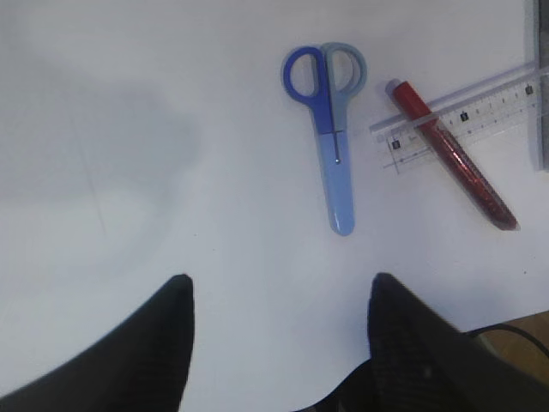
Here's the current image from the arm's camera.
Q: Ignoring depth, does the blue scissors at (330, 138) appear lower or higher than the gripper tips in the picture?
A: higher
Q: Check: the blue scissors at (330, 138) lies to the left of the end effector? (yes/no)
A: no
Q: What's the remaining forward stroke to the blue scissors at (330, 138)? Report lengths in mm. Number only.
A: 161
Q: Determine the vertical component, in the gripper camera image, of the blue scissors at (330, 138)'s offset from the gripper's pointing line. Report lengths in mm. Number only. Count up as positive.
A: 8
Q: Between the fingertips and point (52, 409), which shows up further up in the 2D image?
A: the fingertips
